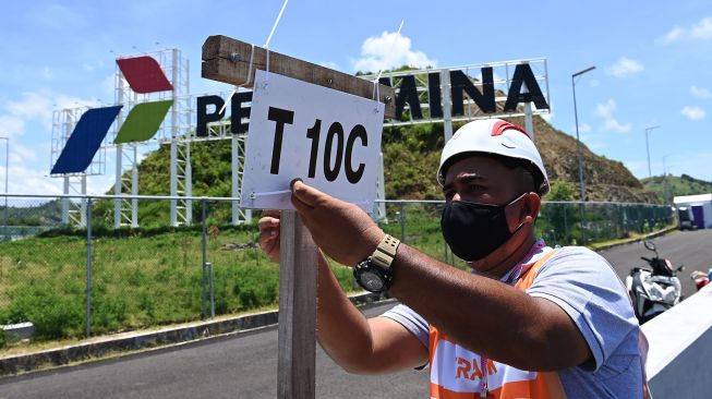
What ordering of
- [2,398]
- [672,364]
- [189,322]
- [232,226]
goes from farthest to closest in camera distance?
[232,226], [189,322], [2,398], [672,364]

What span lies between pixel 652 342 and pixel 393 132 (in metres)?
47.1

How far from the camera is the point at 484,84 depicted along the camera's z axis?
26.2 meters

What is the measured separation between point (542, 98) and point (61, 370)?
22.7 m

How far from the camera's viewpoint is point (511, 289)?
127 cm

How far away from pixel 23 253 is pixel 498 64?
22.0 m

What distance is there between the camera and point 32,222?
871cm

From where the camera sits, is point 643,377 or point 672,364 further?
point 672,364

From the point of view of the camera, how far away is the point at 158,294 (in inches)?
380

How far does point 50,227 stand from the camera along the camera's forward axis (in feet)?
29.6

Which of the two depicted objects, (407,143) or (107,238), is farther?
(407,143)

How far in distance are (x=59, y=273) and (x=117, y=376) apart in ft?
10.0

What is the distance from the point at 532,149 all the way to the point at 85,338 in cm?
816

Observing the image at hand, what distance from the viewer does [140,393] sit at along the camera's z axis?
5.79 m

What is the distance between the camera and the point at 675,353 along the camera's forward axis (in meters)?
2.90

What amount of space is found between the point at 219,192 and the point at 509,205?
42703 millimetres

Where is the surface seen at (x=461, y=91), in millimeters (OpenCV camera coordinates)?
(5133, -5265, 26453)

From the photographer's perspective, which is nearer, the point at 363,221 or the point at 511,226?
the point at 363,221

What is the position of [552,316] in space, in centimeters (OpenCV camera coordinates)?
(46, 28, 128)

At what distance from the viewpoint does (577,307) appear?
1.33m

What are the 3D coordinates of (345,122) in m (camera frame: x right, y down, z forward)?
(-0.03, -0.25, 1.74)

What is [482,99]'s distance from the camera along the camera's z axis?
26.3 metres

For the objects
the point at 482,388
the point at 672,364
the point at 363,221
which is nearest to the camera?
the point at 363,221
